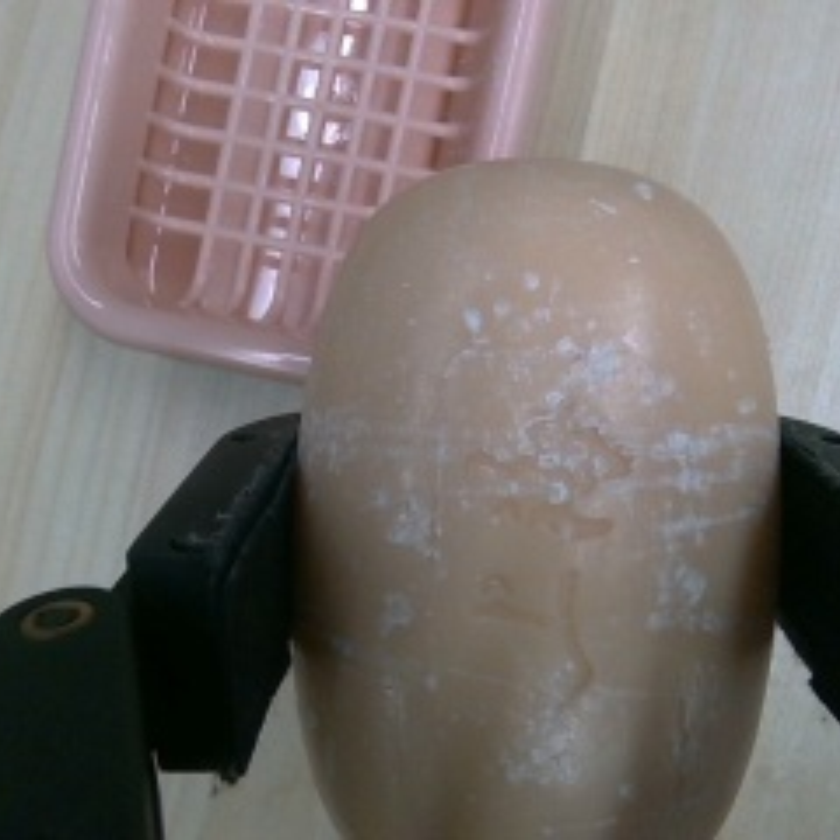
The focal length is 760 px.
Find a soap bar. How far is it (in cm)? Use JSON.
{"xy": [537, 449], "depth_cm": 7.4}
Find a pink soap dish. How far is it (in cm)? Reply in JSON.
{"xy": [267, 113], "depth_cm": 15.9}
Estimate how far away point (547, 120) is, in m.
0.168
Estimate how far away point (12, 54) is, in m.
0.178
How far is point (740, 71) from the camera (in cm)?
16.5
